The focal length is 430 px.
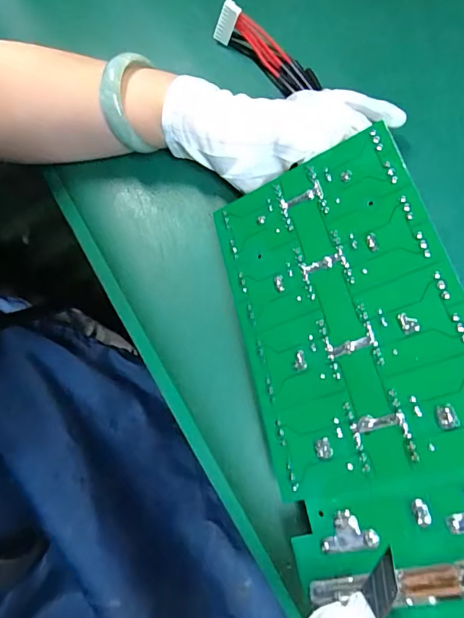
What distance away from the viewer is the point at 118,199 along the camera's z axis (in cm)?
33.2

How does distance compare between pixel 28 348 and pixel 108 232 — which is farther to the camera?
pixel 28 348

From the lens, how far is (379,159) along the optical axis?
0.775 ft

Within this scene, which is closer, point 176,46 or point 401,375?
point 401,375

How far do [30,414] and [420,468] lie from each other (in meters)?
0.283

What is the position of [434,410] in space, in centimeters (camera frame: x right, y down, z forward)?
(9.9, 4.8, 21.4)

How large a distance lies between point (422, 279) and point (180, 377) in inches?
6.72

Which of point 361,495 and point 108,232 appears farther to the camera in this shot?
point 108,232

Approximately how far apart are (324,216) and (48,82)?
0.716ft

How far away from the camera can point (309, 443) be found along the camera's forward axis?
9.76 inches

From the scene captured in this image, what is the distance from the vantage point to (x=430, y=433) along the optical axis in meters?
0.215

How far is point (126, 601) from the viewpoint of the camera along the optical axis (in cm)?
31.3

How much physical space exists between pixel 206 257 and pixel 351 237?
0.119 m

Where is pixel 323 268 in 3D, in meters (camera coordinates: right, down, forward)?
(0.055, -0.025, 0.252)

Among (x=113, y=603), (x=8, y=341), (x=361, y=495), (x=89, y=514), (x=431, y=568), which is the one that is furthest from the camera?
(x=8, y=341)

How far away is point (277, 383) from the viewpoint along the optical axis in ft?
0.862

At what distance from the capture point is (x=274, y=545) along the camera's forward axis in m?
0.285

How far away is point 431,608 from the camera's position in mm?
211

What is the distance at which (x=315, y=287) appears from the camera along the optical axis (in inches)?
10.00

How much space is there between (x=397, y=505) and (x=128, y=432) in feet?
0.853

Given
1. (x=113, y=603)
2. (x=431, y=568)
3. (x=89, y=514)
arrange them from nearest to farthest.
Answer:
(x=431, y=568), (x=113, y=603), (x=89, y=514)

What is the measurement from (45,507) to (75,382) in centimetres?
11.1

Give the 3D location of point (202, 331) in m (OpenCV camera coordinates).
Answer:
(-0.020, 0.013, 0.311)
